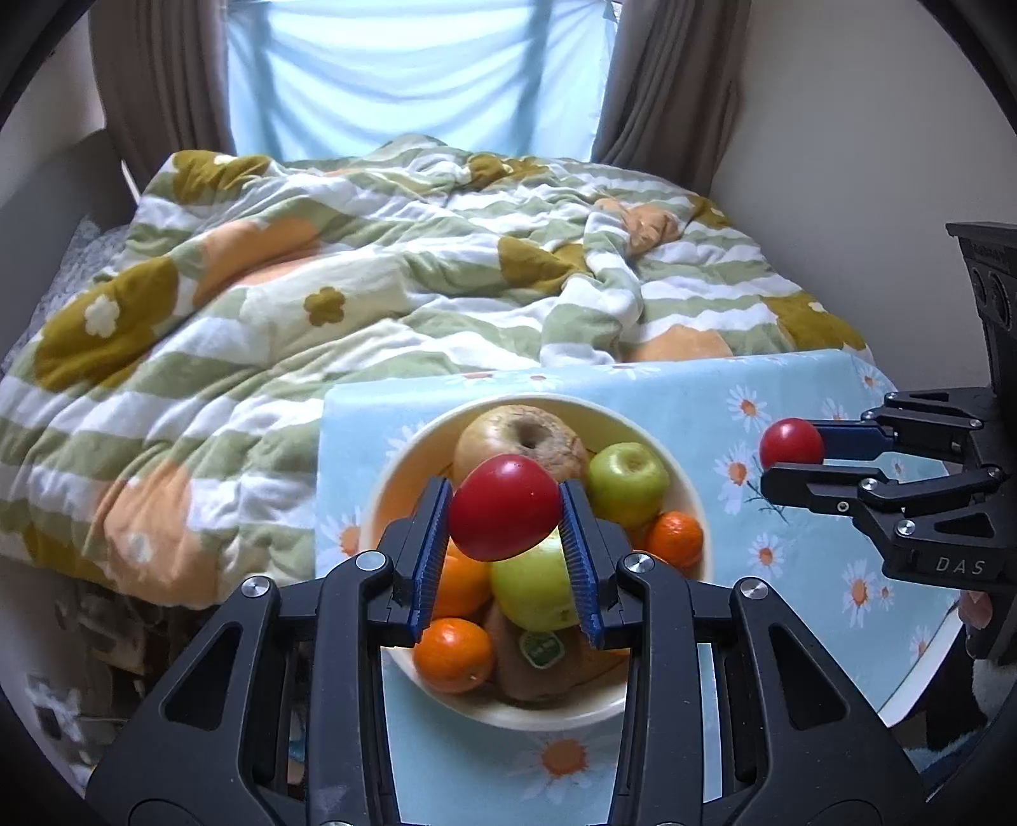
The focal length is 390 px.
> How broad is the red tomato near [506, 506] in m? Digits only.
0.034
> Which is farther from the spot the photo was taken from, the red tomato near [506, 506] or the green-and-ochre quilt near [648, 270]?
green-and-ochre quilt
